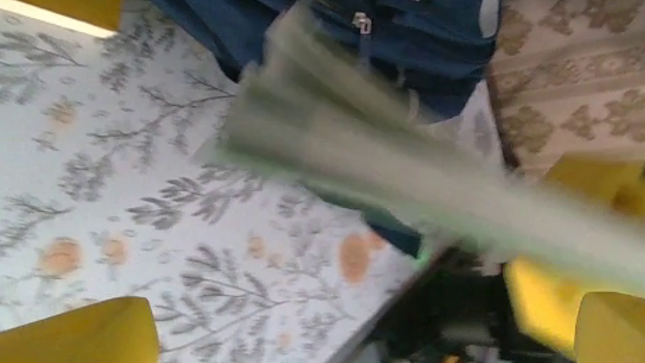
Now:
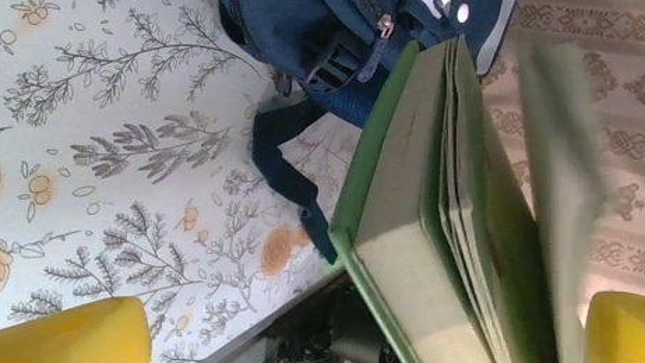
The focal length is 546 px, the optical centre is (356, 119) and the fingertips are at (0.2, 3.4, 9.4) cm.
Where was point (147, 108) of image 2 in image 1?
[183, 162]
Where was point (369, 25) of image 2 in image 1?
[346, 27]
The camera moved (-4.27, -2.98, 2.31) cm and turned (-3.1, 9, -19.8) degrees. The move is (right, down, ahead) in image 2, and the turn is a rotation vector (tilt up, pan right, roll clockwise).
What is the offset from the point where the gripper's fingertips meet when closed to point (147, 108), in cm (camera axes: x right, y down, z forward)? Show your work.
In image 1: (183, 162)
Lens distortion: small
With the camera's turn undone = (183, 162) rotated by (3.1, -9, 19.8) degrees = (85, 54)
Parallax in x = 85 - 147 = -62 px
Pixels from centre = 85 - 356 = -271 px
Depth = (focal length · move right - pixels from centre · move ahead) / parallax = (546 · (-4.27) - (-271) · 2.31) / (-62) = (-2331.42 - (-626.01)) / (-62) = -1705.41 / (-62) = 27.5 cm
Right of the camera = (x - centre x) · depth / focal length = (147 - 356) · 27.5 / 546 = -10.5 cm
Down from the camera = (y - centre y) · depth / focal length = (108 - 119) · 27.5 / 546 = -0.6 cm
Offset = (right, down, depth) - fingertips = (-10.5, -0.6, 27.5) - (0.2, 3.4, 9.4) = (-10.7, -4.0, 18.1) cm
If I closed now, would that point be between the fingertips? no
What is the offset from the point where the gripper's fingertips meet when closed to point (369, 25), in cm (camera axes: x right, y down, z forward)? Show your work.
In image 1: (346, 27)
Lens distortion: small
With the camera's turn undone = (346, 27) rotated by (3.1, -9, 19.8) degrees = (298, -17)
Parallax in x = 298 - 369 = -71 px
Pixels from centre = 298 - 356 = -58 px
Depth = (focal length · move right - pixels from centre · move ahead) / parallax = (546 · (-4.27) - (-58) · 2.31) / (-71) = (-2331.42 - (-133.98)) / (-71) = -2197.44 / (-71) = 30.9 cm
Right of the camera = (x - centre x) · depth / focal length = (369 - 356) · 30.9 / 546 = 0.7 cm
Down from the camera = (y - centre y) · depth / focal length = (25 - 119) · 30.9 / 546 = -5.3 cm
Offset = (right, down, depth) - fingertips = (0.7, -5.3, 30.9) - (0.2, 3.4, 9.4) = (0.5, -8.7, 21.5) cm
If I closed now, would that point be between the fingertips? no
